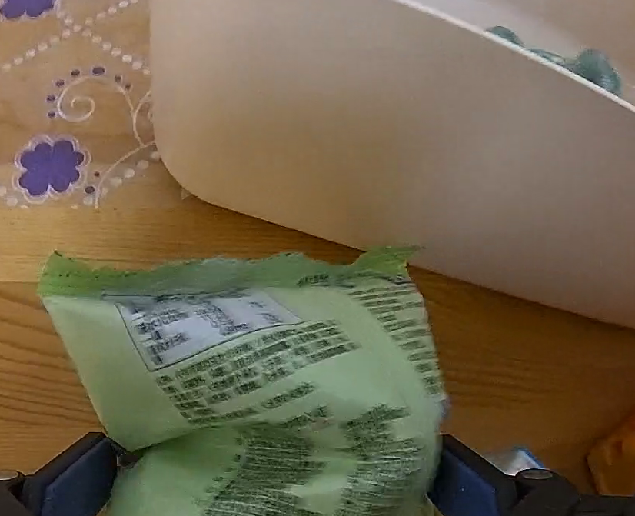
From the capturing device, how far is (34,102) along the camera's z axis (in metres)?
0.198

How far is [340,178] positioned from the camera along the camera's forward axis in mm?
162

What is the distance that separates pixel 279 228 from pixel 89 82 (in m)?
0.098

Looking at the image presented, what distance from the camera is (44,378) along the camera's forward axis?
158 mm

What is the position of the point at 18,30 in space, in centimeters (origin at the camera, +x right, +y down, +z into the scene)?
(-12.8, -10.4, 21.2)

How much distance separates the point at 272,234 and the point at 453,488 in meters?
0.110

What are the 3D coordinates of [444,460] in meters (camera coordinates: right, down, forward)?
(0.028, 0.044, 0.118)

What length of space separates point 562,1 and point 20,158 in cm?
28.6

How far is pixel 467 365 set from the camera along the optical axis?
19.7cm

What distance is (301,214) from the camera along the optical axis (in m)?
0.182

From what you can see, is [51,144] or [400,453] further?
[51,144]

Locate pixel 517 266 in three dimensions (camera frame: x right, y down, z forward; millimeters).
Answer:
(67, 2, 184)

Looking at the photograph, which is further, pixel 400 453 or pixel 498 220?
pixel 498 220

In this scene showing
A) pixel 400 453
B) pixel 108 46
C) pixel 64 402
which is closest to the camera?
pixel 400 453

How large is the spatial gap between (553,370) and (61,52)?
23.4 centimetres

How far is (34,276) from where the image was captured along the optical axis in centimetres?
17.1

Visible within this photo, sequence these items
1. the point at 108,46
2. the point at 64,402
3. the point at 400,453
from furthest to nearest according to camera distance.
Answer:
the point at 108,46 → the point at 64,402 → the point at 400,453

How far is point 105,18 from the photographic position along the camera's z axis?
0.733ft

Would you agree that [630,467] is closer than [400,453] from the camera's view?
No

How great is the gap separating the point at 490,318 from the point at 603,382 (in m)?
0.057

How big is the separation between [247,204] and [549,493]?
0.127m

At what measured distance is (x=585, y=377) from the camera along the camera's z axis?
0.674ft

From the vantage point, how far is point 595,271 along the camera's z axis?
17.6 cm
